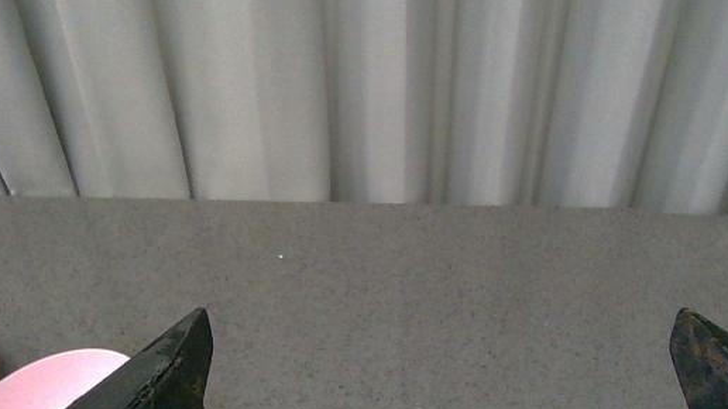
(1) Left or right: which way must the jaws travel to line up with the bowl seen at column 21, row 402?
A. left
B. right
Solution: A. left
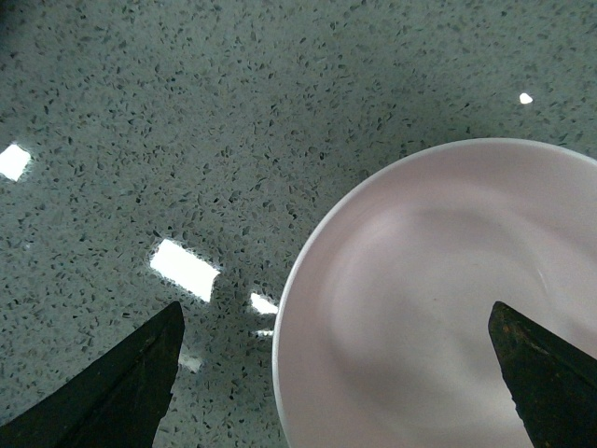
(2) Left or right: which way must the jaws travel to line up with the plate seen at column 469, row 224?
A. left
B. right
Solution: B. right
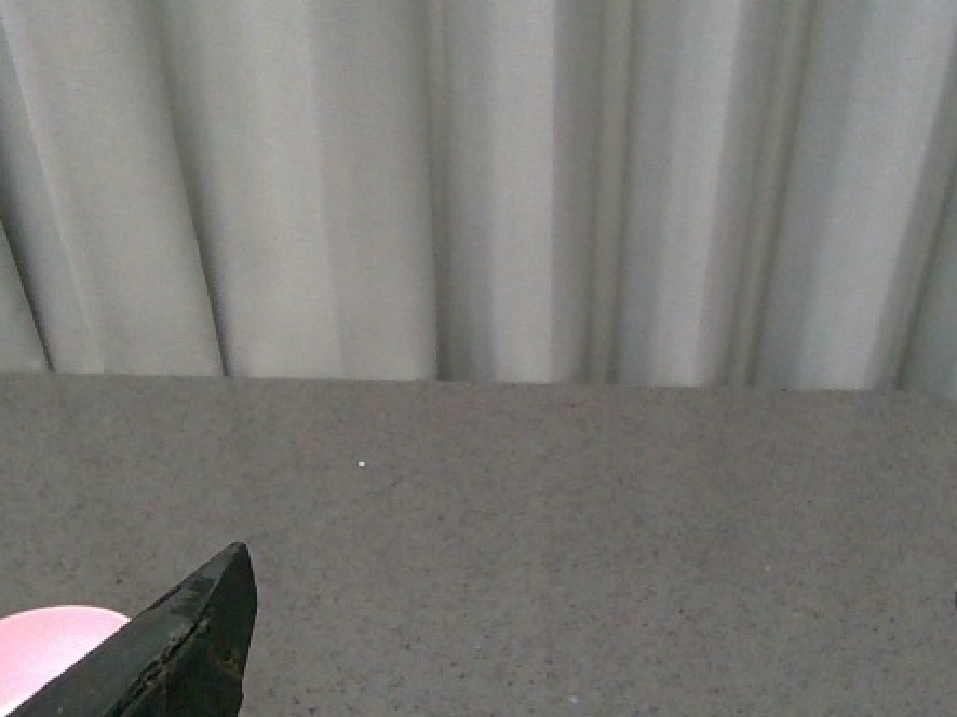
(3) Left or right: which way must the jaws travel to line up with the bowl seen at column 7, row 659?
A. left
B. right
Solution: A. left
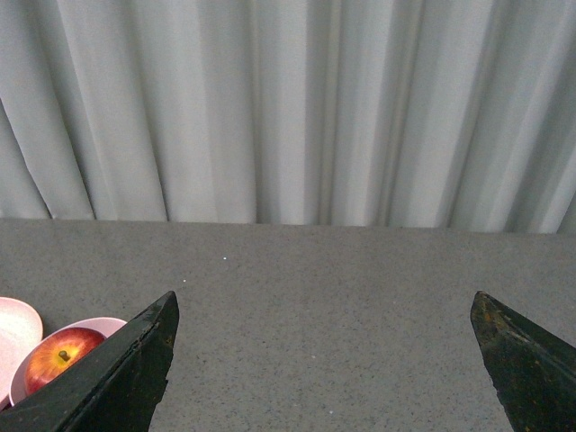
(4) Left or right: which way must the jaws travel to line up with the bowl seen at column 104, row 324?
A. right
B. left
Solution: B. left
